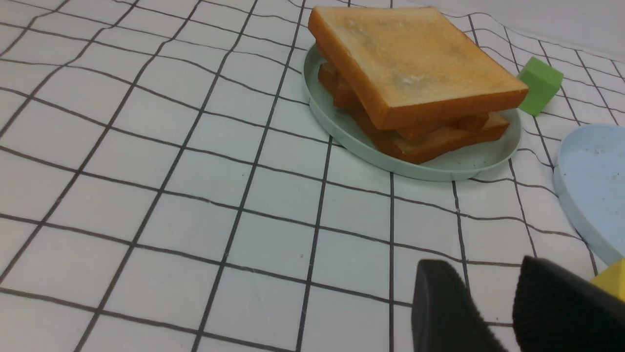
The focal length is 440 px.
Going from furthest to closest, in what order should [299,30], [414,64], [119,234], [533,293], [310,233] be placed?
[299,30], [414,64], [310,233], [119,234], [533,293]

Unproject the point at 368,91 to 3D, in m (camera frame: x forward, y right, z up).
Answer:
(0.271, 0.033, 0.056)

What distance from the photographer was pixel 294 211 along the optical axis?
27.3cm

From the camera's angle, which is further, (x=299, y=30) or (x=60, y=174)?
(x=299, y=30)

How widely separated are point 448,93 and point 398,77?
0.111 feet

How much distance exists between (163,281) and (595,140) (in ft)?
1.235

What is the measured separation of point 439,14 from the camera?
356 millimetres

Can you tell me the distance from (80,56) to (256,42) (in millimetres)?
140

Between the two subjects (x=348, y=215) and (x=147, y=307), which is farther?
(x=348, y=215)

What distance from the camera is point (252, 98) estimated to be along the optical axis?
0.337 metres

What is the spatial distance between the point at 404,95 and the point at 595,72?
0.368 meters

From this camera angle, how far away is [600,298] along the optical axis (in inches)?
3.60

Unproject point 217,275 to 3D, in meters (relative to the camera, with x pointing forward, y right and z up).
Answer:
(0.232, -0.052, -0.050)

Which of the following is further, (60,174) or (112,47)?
(112,47)

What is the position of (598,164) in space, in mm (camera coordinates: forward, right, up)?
(381, 244, 15)

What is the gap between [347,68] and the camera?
11.38 inches

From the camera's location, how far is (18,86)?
288 mm

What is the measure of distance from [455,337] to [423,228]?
216mm

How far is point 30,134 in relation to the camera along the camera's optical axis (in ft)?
0.872

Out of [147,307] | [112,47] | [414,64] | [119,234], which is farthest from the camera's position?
[112,47]

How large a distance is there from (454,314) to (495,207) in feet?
0.831

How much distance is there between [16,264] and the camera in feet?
0.697

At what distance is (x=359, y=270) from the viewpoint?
0.836ft
